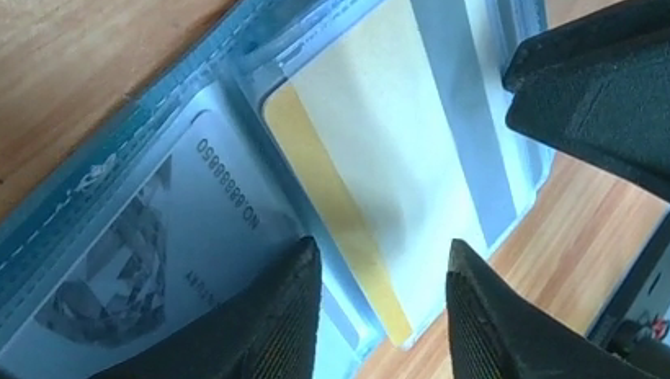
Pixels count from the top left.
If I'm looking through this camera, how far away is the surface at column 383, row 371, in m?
0.204 metres
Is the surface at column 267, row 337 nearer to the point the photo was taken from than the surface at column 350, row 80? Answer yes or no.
yes
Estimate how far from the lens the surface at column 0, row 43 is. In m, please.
0.095 metres
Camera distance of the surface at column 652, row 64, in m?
0.131 metres
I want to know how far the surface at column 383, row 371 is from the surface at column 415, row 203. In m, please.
0.063 metres
